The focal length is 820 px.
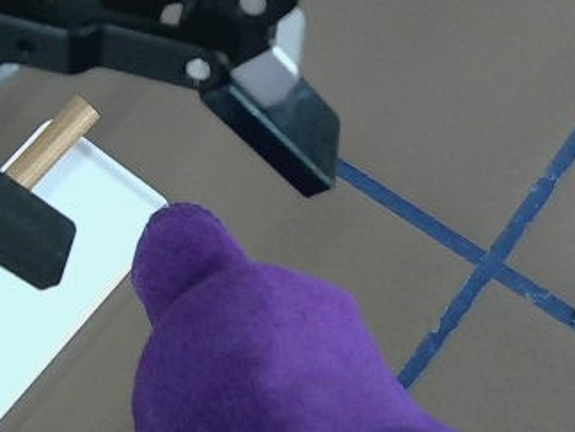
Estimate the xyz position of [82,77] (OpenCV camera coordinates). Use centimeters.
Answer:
(-13.2, -8.9, 52.0)

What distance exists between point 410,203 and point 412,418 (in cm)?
29.8

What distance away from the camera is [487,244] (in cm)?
44.6

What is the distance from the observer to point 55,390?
44.5 centimetres

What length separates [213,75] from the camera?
7.16 inches

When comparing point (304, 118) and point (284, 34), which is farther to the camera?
point (304, 118)

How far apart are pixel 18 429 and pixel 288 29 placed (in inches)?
13.17

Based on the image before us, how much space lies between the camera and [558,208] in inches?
17.63

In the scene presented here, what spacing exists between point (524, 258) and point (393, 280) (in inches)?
2.73

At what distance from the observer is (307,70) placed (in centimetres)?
50.0

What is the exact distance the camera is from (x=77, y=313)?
1.509ft

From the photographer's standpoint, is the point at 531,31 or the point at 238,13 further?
the point at 531,31

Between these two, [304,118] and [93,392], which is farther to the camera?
[93,392]

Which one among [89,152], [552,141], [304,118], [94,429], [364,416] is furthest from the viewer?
[89,152]

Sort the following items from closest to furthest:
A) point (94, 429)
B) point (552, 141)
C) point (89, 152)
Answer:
point (94, 429) → point (552, 141) → point (89, 152)

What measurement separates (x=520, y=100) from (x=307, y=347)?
0.343 meters

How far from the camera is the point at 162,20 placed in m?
0.186

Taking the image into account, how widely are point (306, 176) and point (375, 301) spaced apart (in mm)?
246

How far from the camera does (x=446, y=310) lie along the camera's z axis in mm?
435

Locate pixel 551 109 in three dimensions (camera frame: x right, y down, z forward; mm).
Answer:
(149, -60, 470)

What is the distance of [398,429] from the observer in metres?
0.161

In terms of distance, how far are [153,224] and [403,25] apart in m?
0.339

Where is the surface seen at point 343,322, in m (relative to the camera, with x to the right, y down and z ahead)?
(0.012, 0.023, 0.182)
